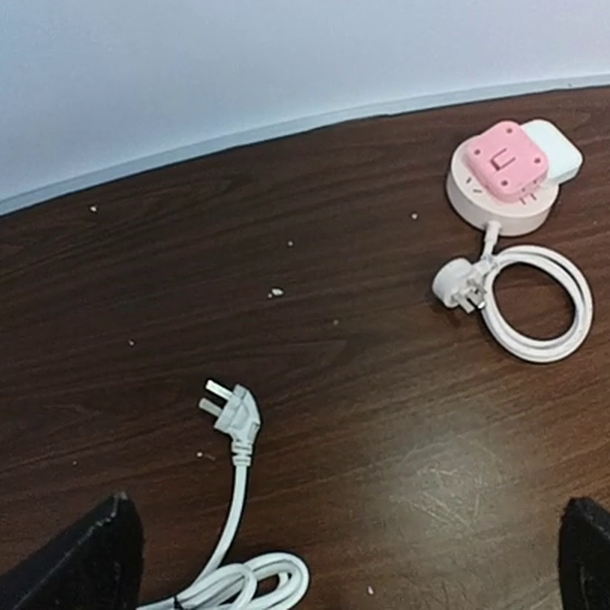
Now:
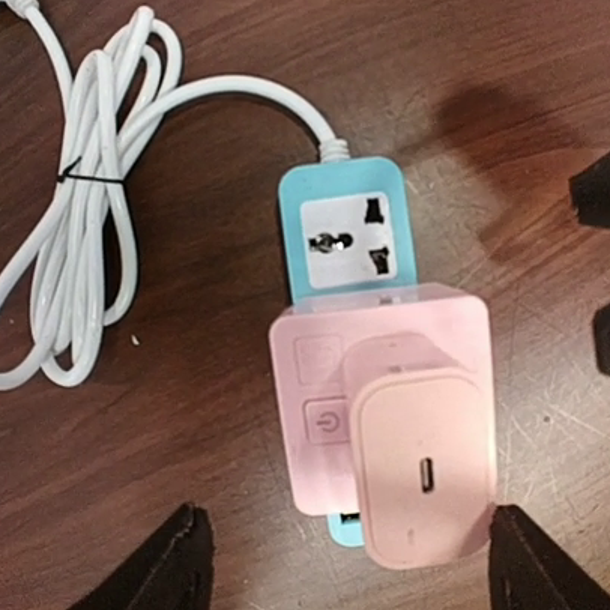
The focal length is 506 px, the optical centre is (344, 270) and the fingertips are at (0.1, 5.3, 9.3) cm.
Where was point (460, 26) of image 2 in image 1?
[595, 404]
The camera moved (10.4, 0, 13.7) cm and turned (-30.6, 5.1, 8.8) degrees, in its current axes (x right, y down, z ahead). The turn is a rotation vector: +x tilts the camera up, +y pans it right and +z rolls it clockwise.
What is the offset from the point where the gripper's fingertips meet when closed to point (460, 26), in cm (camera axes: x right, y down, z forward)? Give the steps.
Match in image 1: (595, 404)
Lens distortion: too large to triangulate
Estimated depth ≈ 22.6 cm
Right of the camera ≈ 5.7 cm
Down from the camera ≈ -12.1 cm
From the fingertips = (right, down, depth) − fingertips = (5.7, -12.1, 22.6) − (0.1, 5.3, 9.3) = (5.6, -17.4, 13.3) cm
Is that point where the fingertips would close? no
